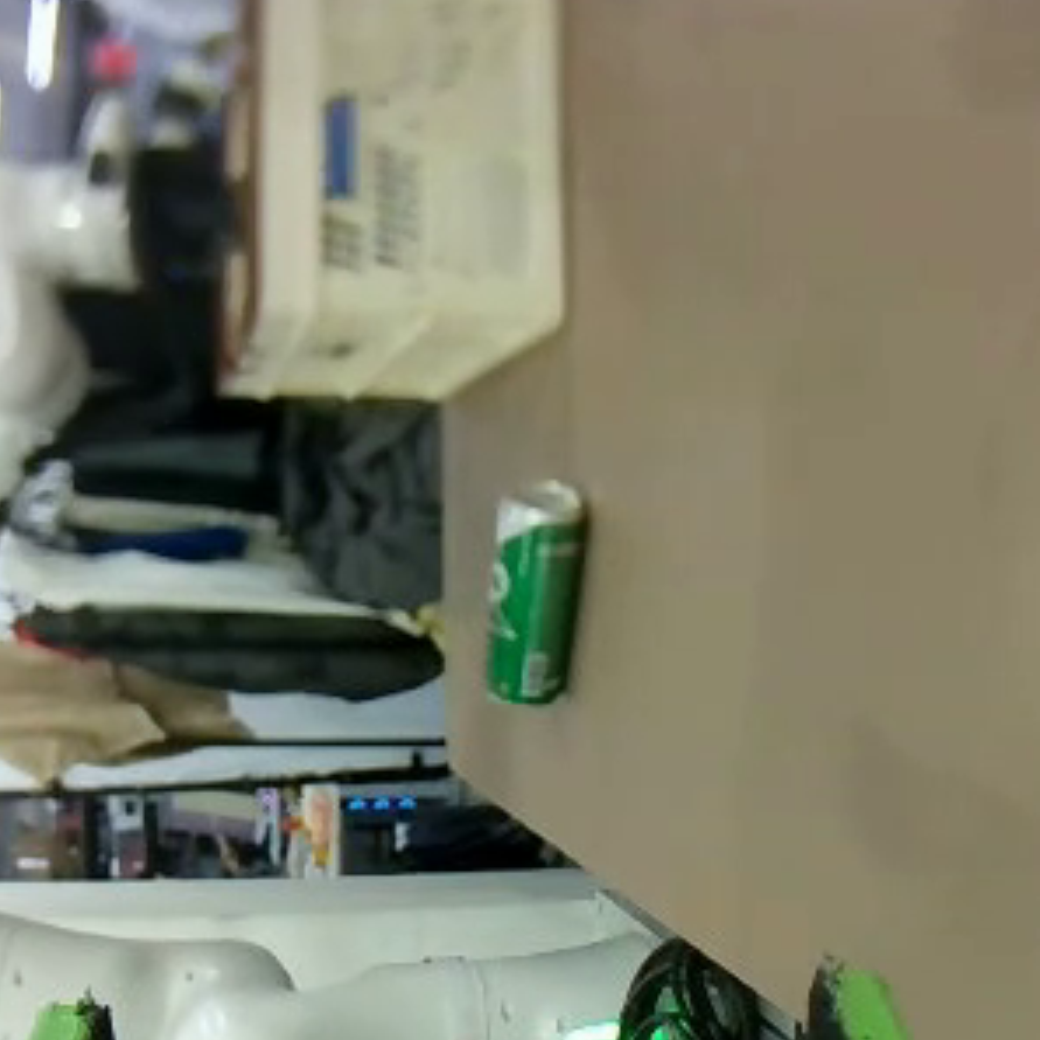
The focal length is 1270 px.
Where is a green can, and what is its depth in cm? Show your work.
Pixel: (544, 520)
Edge pixels: (532, 703), (540, 486)
Size in the image = sqrt((540 - 532)^2 + (703 - 486)^2) = 217 px
Physical size ≈ 13.9 cm
Distance = focal length * physical size / size in the image = 1270 * 13.9 / 217 = 81.4 cm
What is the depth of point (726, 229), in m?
0.561
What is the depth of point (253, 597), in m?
2.063
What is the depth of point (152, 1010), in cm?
90.0
